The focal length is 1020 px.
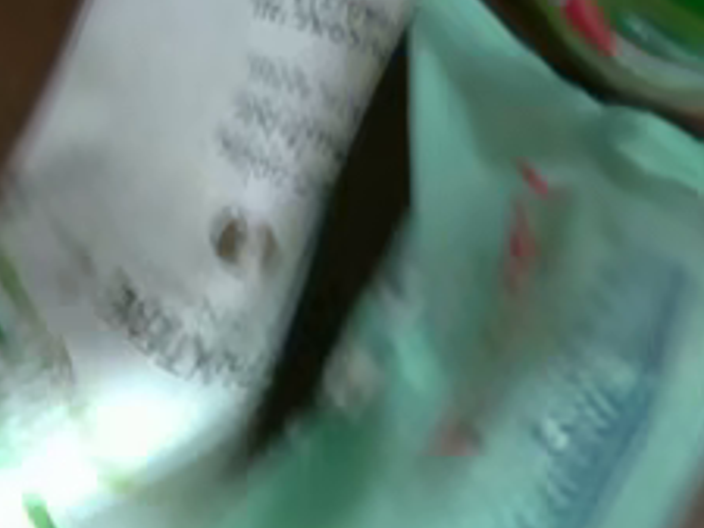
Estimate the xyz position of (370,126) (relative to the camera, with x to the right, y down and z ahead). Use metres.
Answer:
(0.003, -0.024, 0.176)

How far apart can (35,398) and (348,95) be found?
59 mm

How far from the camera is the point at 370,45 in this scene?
0.138 m

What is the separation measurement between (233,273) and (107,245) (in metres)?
0.022

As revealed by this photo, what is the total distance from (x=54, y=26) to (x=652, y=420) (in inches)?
4.72

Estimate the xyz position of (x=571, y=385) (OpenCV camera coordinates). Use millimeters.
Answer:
(28, 16, 133)

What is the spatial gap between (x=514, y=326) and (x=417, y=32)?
0.044 metres

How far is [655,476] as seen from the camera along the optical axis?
0.470 feet

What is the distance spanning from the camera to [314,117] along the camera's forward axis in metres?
0.137

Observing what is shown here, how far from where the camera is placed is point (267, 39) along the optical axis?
137mm

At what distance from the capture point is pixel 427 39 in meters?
0.144

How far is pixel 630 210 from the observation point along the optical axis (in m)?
0.144

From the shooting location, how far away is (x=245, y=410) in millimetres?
148

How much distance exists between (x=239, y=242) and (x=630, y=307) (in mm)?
53

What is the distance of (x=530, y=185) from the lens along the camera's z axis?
137mm

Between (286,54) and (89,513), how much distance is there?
0.229ft

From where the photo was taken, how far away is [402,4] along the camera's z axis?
139 mm

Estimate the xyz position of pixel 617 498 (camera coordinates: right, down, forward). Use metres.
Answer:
(0.036, 0.032, 0.139)
